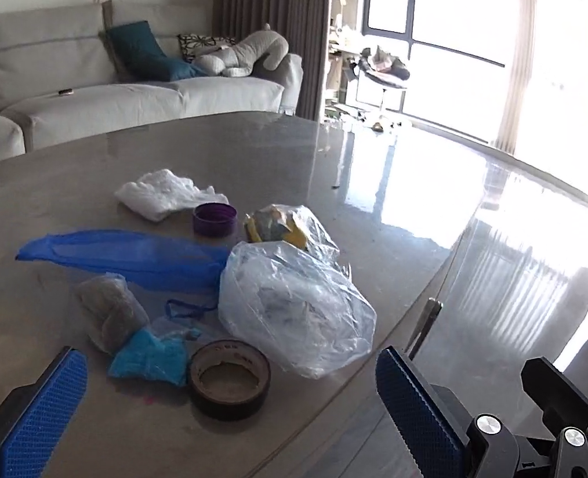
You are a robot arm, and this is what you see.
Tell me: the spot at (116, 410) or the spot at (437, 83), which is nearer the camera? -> the spot at (116, 410)
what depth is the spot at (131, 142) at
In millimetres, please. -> 602mm
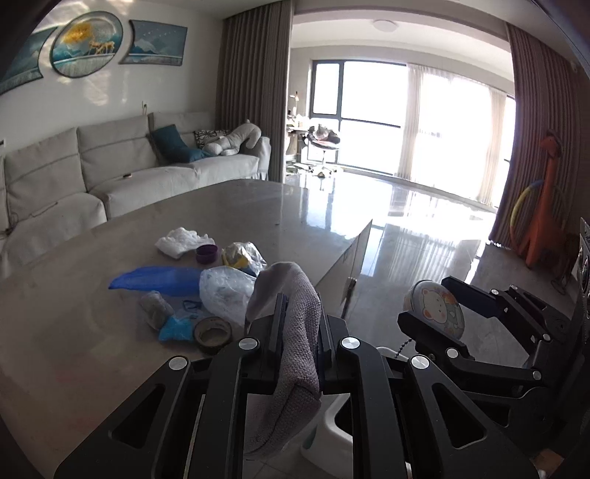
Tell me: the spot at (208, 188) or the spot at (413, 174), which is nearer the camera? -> the spot at (208, 188)
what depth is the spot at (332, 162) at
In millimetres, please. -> 3938mm
